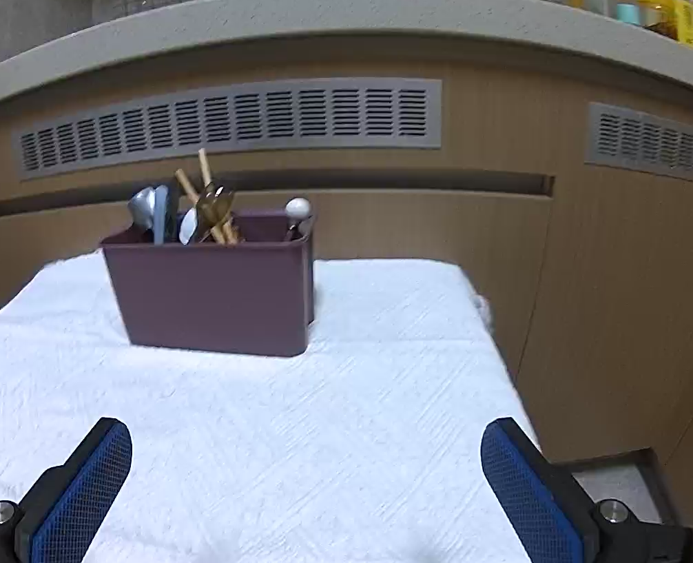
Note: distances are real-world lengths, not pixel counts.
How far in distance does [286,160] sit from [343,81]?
112mm

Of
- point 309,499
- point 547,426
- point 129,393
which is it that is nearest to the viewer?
point 309,499

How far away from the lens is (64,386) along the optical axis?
305 millimetres

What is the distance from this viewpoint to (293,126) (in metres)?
0.455

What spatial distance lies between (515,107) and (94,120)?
0.516 m

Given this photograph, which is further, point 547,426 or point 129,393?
point 547,426

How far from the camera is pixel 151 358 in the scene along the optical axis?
1.144 feet

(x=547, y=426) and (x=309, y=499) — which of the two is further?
(x=547, y=426)

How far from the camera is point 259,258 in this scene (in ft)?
1.030

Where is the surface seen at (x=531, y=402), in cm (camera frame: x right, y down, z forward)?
(30.6, 19.4, 62.8)

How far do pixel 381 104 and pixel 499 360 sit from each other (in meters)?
0.294

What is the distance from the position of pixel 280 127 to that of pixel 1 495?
44.8 centimetres

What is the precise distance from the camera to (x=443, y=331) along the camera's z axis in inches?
15.15

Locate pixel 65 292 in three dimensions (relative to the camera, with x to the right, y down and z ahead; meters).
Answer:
(-0.358, 0.011, 0.457)

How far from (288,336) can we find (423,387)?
0.117 m

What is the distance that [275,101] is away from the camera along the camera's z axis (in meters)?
0.442

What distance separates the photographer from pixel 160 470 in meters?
0.241

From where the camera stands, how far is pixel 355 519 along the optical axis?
21.6 centimetres

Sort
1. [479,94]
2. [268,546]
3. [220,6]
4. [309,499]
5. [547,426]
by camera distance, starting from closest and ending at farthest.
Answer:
[268,546] < [309,499] < [220,6] < [479,94] < [547,426]

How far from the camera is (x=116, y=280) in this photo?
1.097 feet

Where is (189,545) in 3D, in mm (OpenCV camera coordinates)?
(-85, 149, 193)

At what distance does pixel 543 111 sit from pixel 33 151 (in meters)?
0.673

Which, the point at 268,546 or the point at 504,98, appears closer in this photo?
the point at 268,546
